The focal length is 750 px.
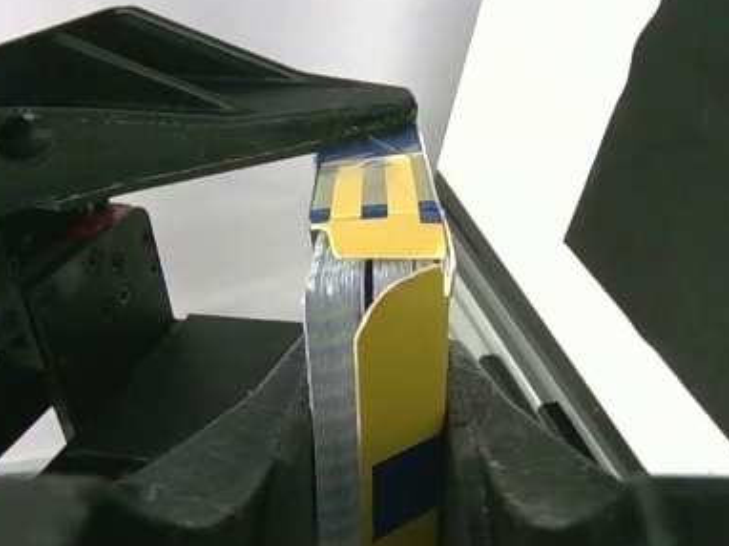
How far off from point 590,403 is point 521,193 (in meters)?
0.14

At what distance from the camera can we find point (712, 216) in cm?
33.4

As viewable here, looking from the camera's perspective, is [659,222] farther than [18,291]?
Yes

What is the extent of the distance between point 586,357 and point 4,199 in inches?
14.22

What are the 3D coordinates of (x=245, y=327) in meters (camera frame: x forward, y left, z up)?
(0.222, 0.035, -0.016)

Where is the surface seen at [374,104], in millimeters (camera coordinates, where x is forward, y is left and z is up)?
(160, -2, 36)

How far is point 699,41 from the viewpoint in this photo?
13.14 inches

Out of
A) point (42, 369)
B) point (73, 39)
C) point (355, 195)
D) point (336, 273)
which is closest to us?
point (336, 273)

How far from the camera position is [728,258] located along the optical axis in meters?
0.33

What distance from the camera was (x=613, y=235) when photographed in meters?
0.40

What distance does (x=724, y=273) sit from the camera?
331mm

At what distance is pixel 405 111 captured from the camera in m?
0.16

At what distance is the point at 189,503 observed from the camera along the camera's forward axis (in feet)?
0.22

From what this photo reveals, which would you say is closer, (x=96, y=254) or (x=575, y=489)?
(x=575, y=489)

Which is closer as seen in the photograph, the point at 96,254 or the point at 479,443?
the point at 479,443

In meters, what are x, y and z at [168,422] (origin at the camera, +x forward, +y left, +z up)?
(0.188, 0.048, -0.037)

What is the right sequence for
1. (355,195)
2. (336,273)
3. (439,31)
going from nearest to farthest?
1. (336,273)
2. (355,195)
3. (439,31)

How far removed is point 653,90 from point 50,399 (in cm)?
30.7

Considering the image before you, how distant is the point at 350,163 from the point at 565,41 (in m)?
0.33

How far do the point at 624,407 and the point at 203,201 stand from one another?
1.204ft

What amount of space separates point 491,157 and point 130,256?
13.87 inches

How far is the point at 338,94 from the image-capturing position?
0.17 metres

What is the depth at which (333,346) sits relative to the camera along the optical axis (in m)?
0.10
